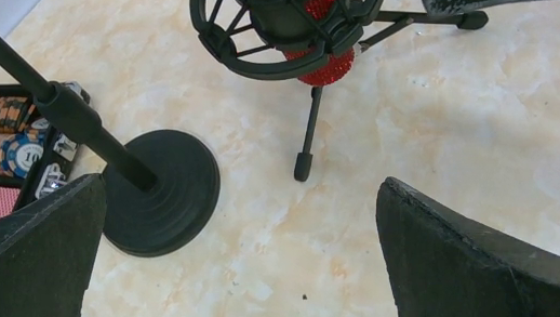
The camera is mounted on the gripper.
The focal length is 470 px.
The depth gap between the spot at (545, 95) and the farther spot at (154, 62) is 0.113 m.
Of the pair the spot at (372, 253) and the spot at (70, 157), the one farther out is the spot at (70, 157).
Between the spot at (47, 267) and the spot at (65, 120), the one lying at greater depth is the spot at (65, 120).
